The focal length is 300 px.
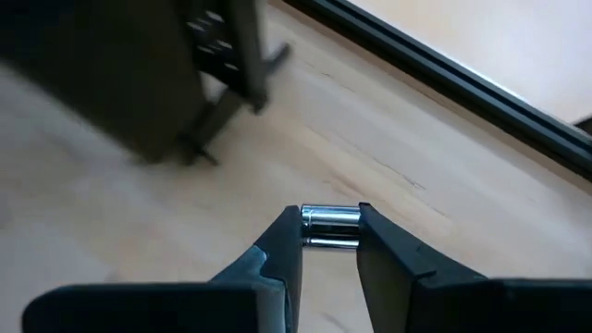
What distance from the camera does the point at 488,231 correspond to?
236 millimetres

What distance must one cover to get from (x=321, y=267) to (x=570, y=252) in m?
0.198

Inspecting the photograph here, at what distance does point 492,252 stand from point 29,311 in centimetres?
27.1

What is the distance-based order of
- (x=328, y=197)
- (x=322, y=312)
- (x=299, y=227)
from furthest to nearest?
(x=328, y=197)
(x=322, y=312)
(x=299, y=227)

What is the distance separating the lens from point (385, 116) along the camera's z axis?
10.29 inches

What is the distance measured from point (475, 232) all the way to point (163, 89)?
9.63 inches

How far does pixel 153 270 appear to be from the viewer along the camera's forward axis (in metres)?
0.212

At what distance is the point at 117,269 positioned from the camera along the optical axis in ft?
0.691

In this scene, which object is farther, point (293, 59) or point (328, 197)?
point (293, 59)

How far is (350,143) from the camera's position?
25.1cm

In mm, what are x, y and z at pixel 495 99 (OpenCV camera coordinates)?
(169, -59, 259)

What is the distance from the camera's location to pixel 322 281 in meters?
0.217

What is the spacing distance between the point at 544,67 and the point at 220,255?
341 millimetres

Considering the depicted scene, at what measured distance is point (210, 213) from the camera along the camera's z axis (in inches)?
8.92

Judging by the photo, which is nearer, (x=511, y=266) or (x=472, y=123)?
(x=511, y=266)

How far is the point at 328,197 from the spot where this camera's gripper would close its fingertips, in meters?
0.128

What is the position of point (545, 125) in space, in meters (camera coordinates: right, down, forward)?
(0.207, -0.036, 0.253)

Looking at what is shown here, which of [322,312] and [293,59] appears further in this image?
[293,59]

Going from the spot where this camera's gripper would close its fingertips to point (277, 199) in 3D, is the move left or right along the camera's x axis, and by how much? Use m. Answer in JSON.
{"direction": "left", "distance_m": 0.030}

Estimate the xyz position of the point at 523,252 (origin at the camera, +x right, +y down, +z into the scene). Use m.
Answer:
(0.173, 0.067, 0.232)

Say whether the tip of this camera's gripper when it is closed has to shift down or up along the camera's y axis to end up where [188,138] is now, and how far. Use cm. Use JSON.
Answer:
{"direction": "up", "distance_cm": 4.1}

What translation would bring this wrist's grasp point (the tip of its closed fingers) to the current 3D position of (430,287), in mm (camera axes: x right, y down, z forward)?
(13, 3, -55)

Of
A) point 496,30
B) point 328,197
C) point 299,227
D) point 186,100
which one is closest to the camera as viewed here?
point 299,227

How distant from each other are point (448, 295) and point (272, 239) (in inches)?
1.69

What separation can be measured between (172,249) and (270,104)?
0.139 m

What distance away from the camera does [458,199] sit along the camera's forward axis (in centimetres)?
24.2

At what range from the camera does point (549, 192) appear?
24.9cm
